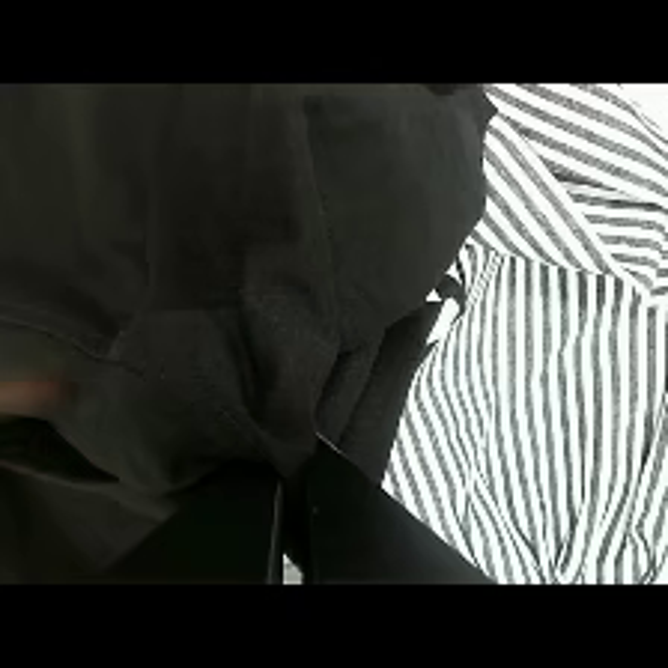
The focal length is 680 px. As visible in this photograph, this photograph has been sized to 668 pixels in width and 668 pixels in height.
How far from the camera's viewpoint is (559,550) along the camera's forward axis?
0.377 m

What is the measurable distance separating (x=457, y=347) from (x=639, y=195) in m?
0.111

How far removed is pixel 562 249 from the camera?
1.109 ft

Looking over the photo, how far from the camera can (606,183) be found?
12.87 inches

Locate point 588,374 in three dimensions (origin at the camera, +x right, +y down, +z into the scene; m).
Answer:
(0.154, 0.002, 0.353)

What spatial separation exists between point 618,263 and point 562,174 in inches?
2.04

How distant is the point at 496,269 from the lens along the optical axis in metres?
0.348

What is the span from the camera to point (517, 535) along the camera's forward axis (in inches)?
14.91

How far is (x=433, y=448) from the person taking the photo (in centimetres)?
37.6

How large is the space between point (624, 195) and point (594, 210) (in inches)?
0.56

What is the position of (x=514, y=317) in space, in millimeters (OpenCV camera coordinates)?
(116, -27, 353)

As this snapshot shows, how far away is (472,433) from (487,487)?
32 millimetres

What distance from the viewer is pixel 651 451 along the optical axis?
1.164ft

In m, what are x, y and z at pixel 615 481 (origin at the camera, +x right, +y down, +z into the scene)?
(0.173, 0.059, 0.363)

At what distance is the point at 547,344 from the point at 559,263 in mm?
41

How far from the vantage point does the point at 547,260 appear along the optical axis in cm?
34.3

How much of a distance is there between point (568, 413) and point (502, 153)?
13.8 cm

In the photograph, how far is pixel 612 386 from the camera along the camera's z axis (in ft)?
1.155
